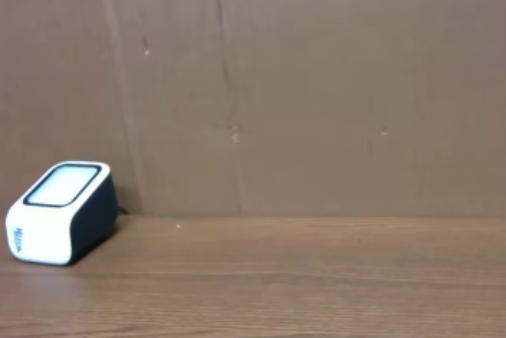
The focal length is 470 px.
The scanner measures 0.14 m across.
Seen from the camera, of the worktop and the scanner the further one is the scanner.
